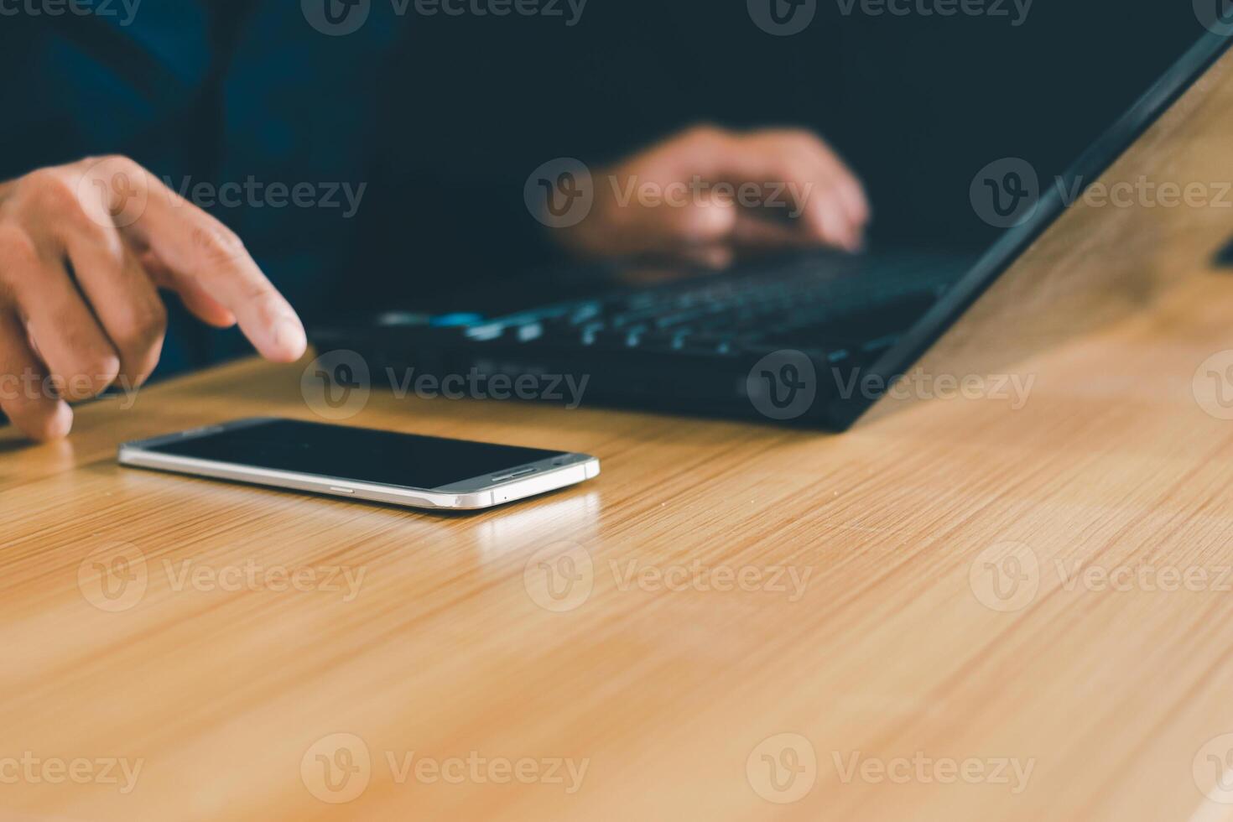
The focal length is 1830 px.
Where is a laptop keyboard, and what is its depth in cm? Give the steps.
Pixel: (744, 310)
Endpoints: (466, 333), (944, 288)
Size in pixels = sqrt((944 - 466)^2 + (333 - 288)^2) = 480 px
Real size ≈ 19.4 cm
Distance from the camera = focal length * real size / size in pixels = 1830 * 19.4 / 480 = 74.0 cm
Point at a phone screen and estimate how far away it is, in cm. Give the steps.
Pixel: (356, 454)
Endpoints: (155, 446), (559, 454)
Size in pixels = sqrt((559 - 155)^2 + (454 - 446)^2) = 404 px
Real size ≈ 13.4 cm
Distance from the camera = focal length * real size / size in pixels = 1830 * 13.4 / 404 = 60.7 cm
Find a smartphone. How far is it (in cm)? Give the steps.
Pixel: (364, 465)
Endpoints: (120, 446), (593, 476)
Size in pixels = sqrt((593 - 120)^2 + (476 - 446)^2) = 474 px
Real size ≈ 15.4 cm
Distance from the camera = focal length * real size / size in pixels = 1830 * 15.4 / 474 = 59.5 cm
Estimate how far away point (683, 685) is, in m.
0.450
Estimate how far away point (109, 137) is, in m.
0.986
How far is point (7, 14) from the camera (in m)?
0.940
